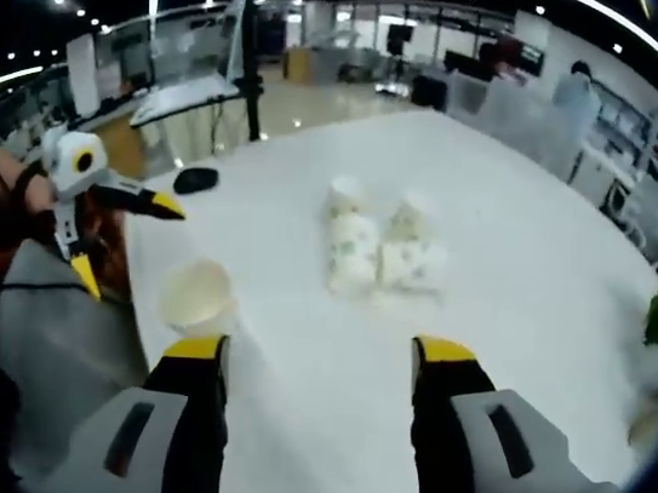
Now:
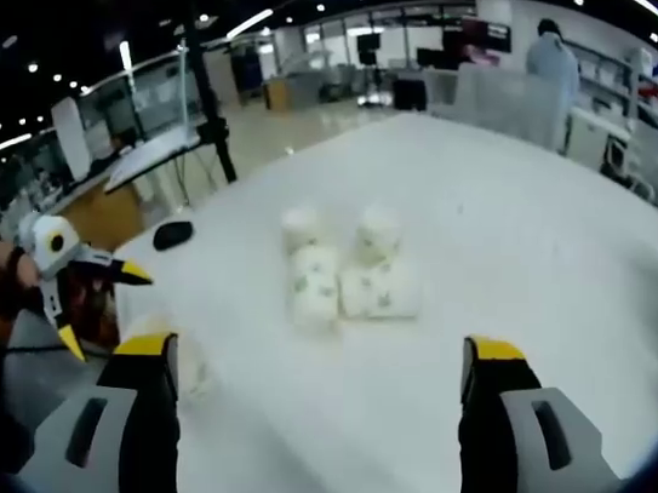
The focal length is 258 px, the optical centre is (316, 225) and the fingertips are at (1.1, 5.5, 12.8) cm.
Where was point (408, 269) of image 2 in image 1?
[442, 251]
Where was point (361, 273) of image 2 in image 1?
[402, 246]
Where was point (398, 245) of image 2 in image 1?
[431, 229]
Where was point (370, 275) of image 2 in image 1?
[409, 249]
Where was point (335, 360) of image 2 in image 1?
[366, 322]
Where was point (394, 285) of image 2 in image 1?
[429, 261]
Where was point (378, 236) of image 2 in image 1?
[419, 217]
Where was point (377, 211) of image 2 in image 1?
[415, 195]
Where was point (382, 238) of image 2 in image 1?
[422, 219]
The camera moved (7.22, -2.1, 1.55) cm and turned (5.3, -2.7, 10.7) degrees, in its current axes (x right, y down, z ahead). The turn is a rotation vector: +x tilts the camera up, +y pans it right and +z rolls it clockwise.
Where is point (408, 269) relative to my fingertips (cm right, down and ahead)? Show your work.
Same point in image 1: (442, 251)
Lens distortion: too large to triangulate
Depth by eye: about 25.8 cm
Right of the camera: about 9.7 cm
Down from the camera: about 4.6 cm
From the fingertips = (right, down, depth) - fingertips = (9.7, 4.6, 25.8) - (1.1, 5.5, 12.8) = (8.6, -0.9, 13.0) cm
If I closed now, would that point be between the fingertips? no
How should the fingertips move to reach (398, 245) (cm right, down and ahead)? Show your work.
Same point in image 1: (431, 229)
Lens distortion: too large to triangulate
Depth by eye: about 30.3 cm
Right of the camera: about 9.9 cm
Down from the camera: about 2.4 cm
From the fingertips = (right, down, depth) - fingertips = (9.9, 2.4, 30.3) - (1.1, 5.5, 12.8) = (8.8, -3.1, 17.5) cm
If I closed now, would that point be between the fingertips? no
